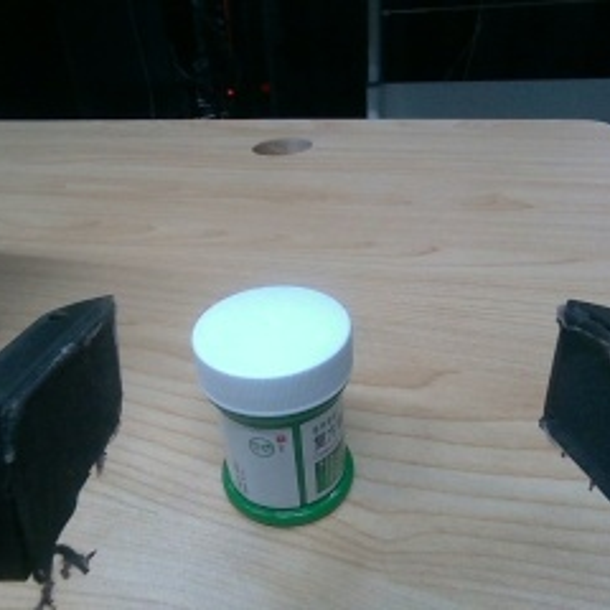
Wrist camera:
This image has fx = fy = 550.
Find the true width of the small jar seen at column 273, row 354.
approx. 3 centimeters
